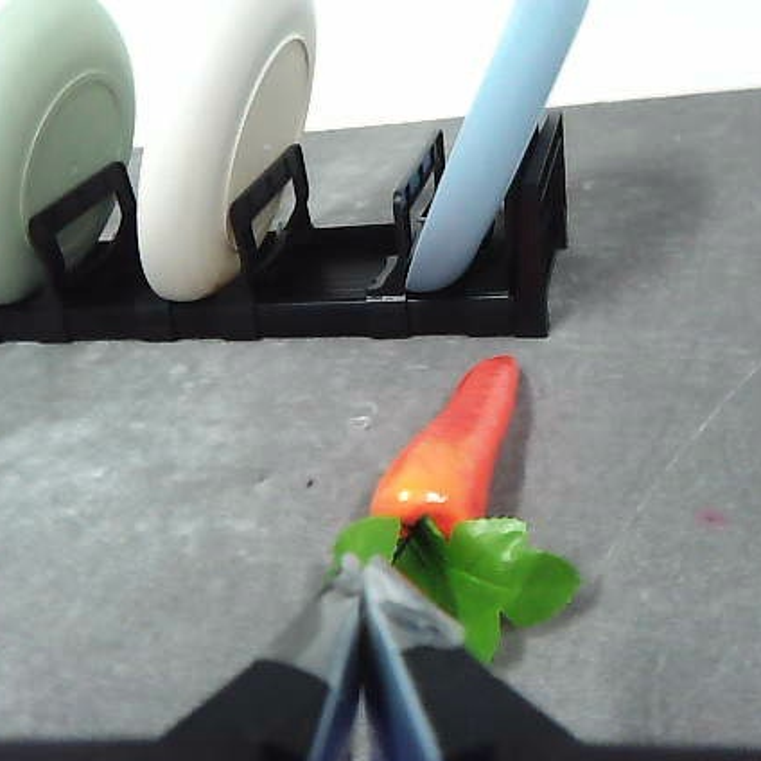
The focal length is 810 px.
To widen the gripper's gap from the plate at pixel [539, 34], is a move to the left or to the right needed? -> Left
To get to the carrot, does the plate at pixel [539, 34] need to travel up or down in the frame? -> Down
Is the carrot situated to the left of the gripper? -> No
